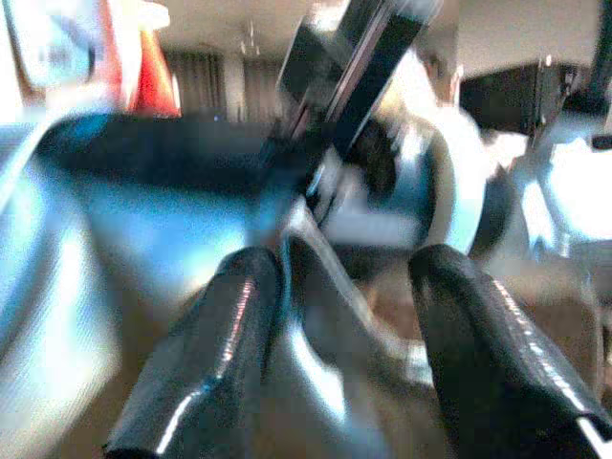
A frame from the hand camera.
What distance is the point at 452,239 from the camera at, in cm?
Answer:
roughly 12.7cm
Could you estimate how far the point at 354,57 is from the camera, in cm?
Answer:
roughly 11.1cm
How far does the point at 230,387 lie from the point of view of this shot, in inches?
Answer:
roughly 2.3in
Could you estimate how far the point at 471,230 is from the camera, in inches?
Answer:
roughly 5.1in
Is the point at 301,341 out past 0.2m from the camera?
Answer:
no
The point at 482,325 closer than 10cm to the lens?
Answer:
yes
